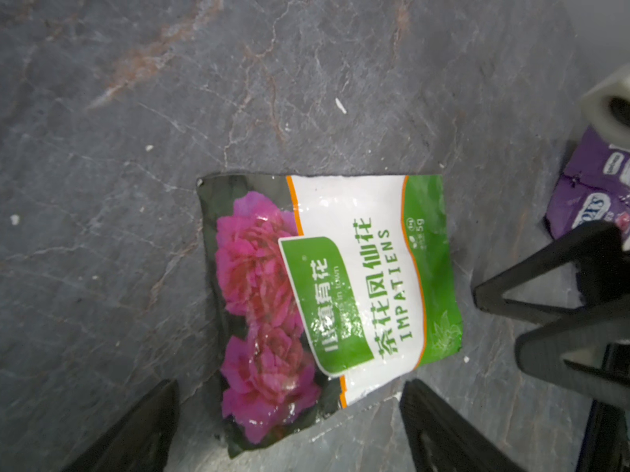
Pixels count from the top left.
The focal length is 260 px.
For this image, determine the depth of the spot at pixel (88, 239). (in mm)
83 mm

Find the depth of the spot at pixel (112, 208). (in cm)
8.8 cm

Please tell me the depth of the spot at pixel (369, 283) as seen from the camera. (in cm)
13.7 cm

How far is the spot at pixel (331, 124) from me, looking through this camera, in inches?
5.6 in

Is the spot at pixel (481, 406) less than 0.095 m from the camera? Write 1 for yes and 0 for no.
0

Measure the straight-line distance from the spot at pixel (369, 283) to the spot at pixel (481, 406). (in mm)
122 mm

